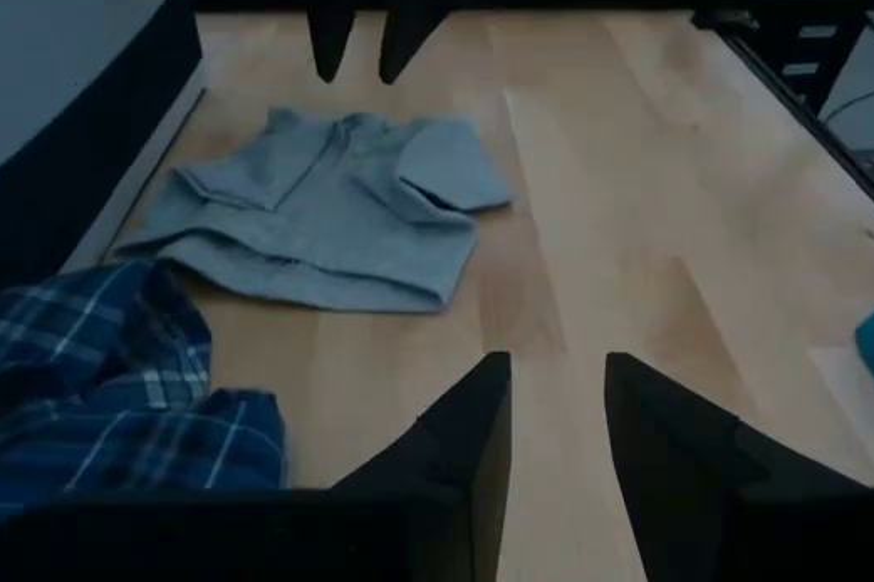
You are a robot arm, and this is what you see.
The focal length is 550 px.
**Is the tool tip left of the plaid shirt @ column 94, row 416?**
No

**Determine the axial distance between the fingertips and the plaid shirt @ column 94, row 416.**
2.2 inches

